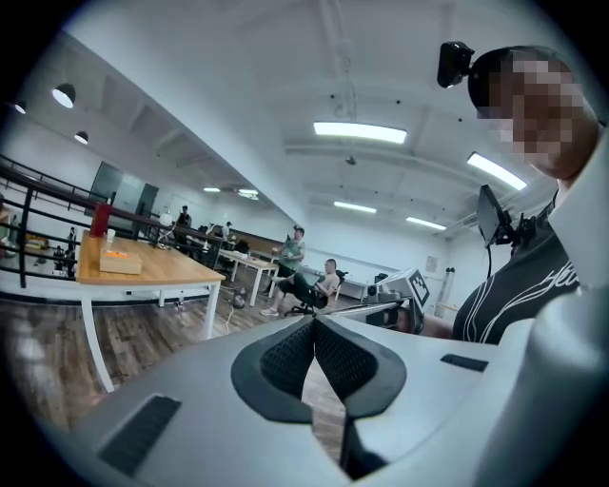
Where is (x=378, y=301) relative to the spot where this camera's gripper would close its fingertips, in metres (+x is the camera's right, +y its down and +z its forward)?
(0.113, 0.047, 0.119)

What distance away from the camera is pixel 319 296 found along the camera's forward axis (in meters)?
2.536

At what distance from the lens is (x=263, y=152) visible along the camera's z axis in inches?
108.01

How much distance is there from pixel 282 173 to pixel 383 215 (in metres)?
3.878

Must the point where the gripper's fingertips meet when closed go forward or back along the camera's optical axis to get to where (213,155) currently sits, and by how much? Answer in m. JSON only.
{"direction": "forward", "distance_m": 1.722}

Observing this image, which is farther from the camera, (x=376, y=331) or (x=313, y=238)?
(x=313, y=238)

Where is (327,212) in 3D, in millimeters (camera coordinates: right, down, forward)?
(756, -1286, 5760)

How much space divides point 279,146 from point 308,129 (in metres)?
0.885

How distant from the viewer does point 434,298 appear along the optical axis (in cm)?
417.5

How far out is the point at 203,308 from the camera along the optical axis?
175.7cm

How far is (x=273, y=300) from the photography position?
2415 mm

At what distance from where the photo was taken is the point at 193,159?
4.184 meters

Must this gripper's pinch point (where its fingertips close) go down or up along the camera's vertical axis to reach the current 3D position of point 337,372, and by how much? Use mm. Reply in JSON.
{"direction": "down", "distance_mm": 29}

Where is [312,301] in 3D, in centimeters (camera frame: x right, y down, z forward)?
(5.7, 101.4, 239.5)

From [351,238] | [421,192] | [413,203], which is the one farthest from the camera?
[351,238]

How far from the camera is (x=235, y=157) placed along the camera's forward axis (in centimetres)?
210.7

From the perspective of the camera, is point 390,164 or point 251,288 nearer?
point 390,164

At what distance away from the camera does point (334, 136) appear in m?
2.685

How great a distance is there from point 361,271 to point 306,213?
3.159 m

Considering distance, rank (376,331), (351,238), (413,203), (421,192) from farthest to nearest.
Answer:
(351,238) > (413,203) > (421,192) > (376,331)

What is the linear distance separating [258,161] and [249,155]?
0.288 metres

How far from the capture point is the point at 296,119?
2434 millimetres

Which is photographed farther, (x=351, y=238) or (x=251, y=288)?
(x=351, y=238)

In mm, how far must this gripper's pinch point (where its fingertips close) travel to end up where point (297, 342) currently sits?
33

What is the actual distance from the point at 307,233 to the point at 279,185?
2533 millimetres

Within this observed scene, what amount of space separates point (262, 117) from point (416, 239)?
20.271 feet

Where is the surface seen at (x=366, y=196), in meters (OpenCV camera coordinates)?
(1.903, -1.579, 4.444)
